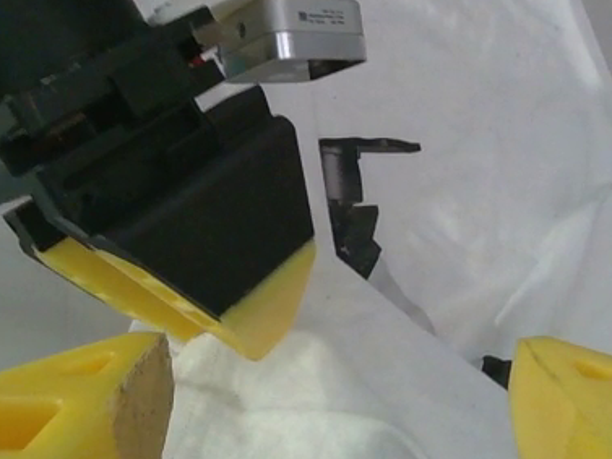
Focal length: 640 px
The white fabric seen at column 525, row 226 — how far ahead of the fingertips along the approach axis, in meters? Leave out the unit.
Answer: 0.238
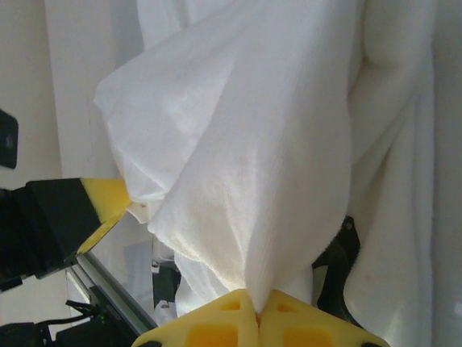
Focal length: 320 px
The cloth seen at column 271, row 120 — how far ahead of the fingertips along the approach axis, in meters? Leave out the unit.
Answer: 0.010
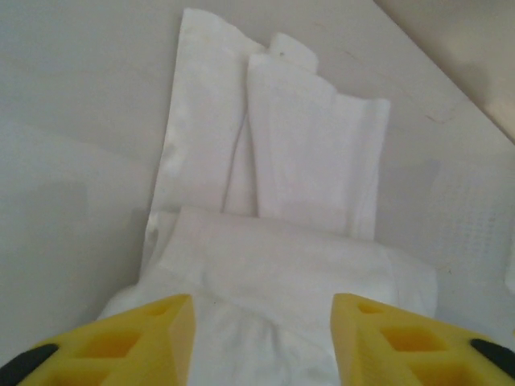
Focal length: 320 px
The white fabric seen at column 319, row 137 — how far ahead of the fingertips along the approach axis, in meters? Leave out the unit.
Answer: 0.188
